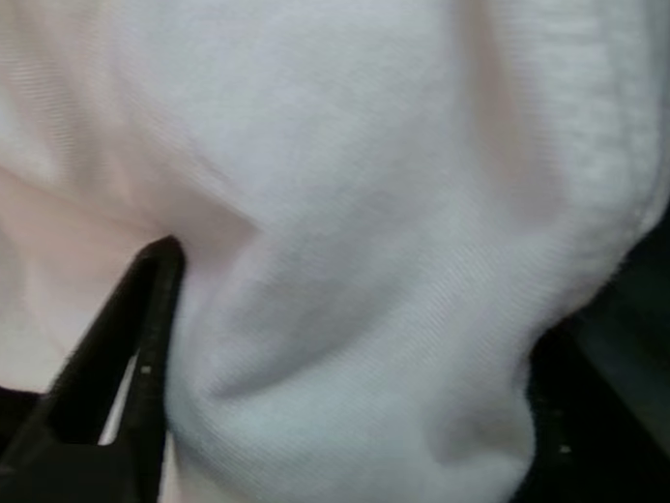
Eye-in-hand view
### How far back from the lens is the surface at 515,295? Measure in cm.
8.3 cm

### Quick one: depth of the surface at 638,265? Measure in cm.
11.8 cm

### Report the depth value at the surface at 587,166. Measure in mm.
77 mm

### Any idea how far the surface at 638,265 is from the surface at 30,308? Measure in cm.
13.3 cm

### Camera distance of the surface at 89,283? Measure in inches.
5.3 in

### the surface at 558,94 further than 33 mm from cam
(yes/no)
yes

